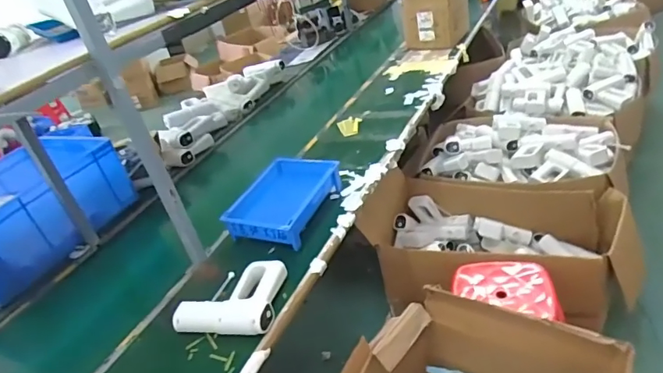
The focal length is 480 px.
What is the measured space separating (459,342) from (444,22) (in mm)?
1394

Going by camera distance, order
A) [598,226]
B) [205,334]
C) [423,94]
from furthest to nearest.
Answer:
1. [423,94]
2. [598,226]
3. [205,334]

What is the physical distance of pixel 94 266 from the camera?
54.55 inches

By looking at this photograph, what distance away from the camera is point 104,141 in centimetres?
149.7

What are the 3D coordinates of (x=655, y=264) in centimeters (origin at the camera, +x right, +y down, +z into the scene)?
(118.5, 28.7, 175.4)

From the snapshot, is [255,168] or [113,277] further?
[255,168]

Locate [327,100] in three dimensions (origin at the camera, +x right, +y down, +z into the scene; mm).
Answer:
(-24, -483, 2688)

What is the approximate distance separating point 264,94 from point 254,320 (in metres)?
1.369

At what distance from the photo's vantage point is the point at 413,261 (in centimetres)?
157.9

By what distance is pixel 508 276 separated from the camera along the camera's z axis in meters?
1.332

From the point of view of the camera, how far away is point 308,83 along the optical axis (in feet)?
8.365

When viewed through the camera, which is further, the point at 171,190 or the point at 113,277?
the point at 113,277

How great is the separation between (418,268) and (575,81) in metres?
1.183

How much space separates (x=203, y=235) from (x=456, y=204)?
100.2cm

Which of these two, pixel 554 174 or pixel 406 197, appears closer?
pixel 554 174

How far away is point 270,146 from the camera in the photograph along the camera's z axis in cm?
231.5

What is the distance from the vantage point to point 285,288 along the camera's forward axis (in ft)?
3.589

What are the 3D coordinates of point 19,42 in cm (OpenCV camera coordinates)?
(-76.0, -35.1, 117.0)

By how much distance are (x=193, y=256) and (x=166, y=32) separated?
54.9 cm

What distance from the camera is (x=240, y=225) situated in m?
1.220

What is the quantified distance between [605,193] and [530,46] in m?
1.262

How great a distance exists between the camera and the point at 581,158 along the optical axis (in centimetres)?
167.2

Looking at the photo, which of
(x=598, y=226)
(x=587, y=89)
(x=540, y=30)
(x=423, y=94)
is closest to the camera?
(x=598, y=226)
